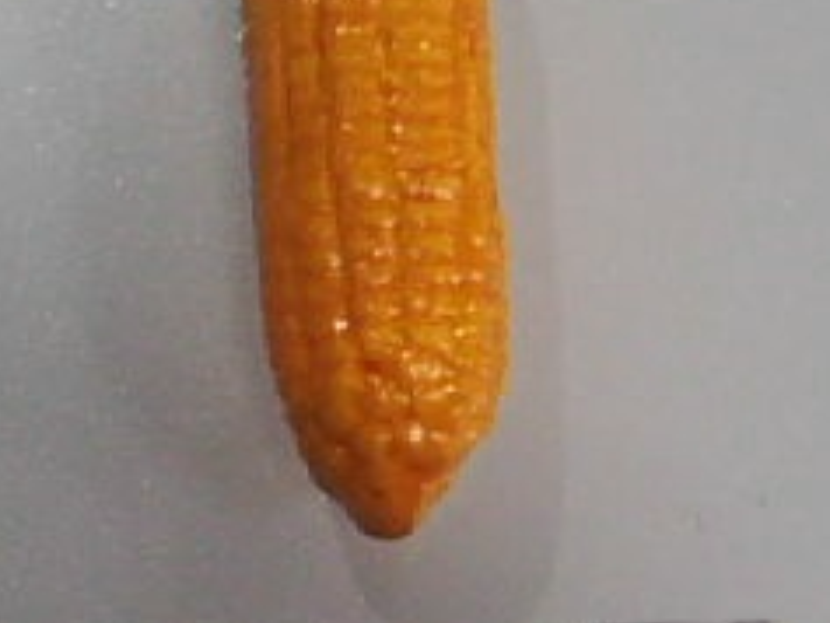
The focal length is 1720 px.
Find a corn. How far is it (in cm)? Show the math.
Location: (369, 117)
Endpoints: (250, 142), (494, 124)
Size in the image = √((494 − 250)² + (142 − 124)²) = 245 px
True size ≈ 3.8 cm
Distance = focal length × true size ÷ size in the image = 1720 × 3.8 ÷ 245 = 26.7 cm
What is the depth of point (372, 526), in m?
0.263
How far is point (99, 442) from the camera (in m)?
0.292
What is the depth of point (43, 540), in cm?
28.7
